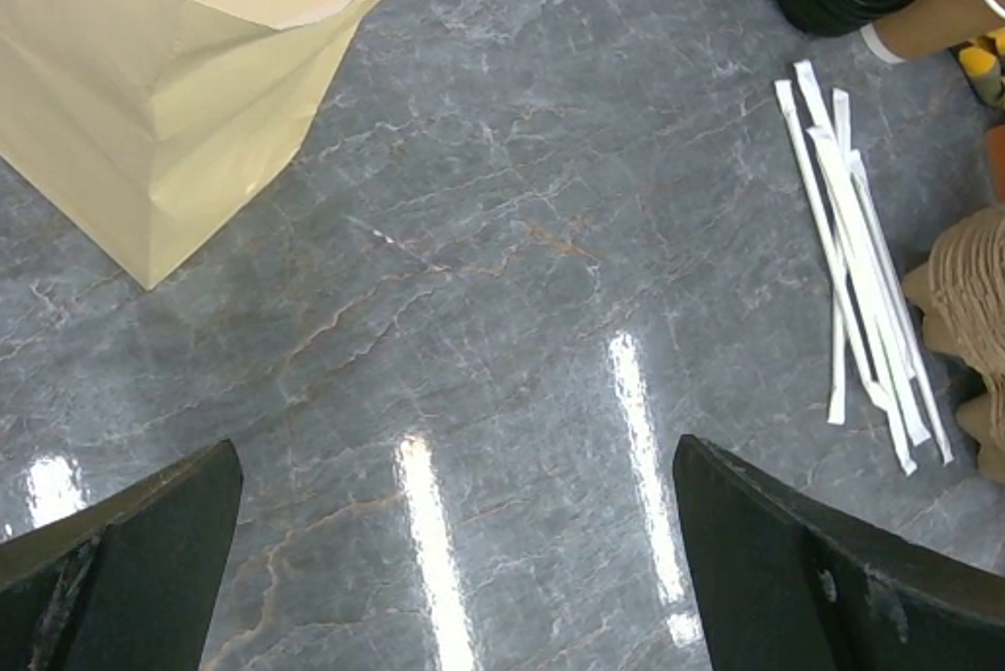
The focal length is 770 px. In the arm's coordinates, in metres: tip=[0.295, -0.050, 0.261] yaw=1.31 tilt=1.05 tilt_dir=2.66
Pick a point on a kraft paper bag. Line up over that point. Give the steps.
Kraft paper bag: at (141, 45)
Spot straight below the gripper: (282, 461)
Gap right in the image: about -0.060 m
Gap up in the image: about 0.073 m
Image right, in the arm's axes = (cos(yaw), sin(yaw)) = (cos(1.31), sin(1.31)) = (0.258, 0.966)
Image up, in the arm's axes = (-sin(yaw), cos(yaw)) = (-0.966, 0.258)
Move = gap right * image right + gap up * image up = -0.060 * (0.258, 0.966) + 0.073 * (-0.966, 0.258) = (-0.086, -0.039) m
Goal = tip + move = (0.295, -0.050) + (-0.086, -0.039) = (0.209, -0.089) m
Length of the move = sqrt((-0.086)^2 + (-0.039)^2) = 0.094 m
Lined up already (within 0.02 m)? 0.094 >= 0.02, so no
